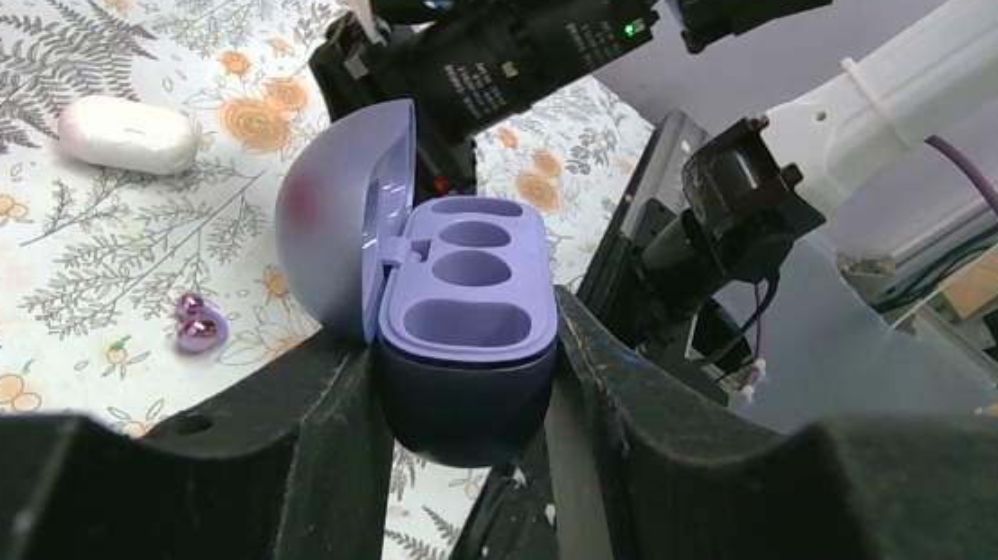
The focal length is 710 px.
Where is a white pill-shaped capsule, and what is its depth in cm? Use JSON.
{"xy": [105, 132], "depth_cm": 35.6}
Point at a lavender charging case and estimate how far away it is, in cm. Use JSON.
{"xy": [442, 285], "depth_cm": 11.3}
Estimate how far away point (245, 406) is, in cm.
7.8
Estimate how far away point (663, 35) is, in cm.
74.3
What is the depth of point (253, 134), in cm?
44.0
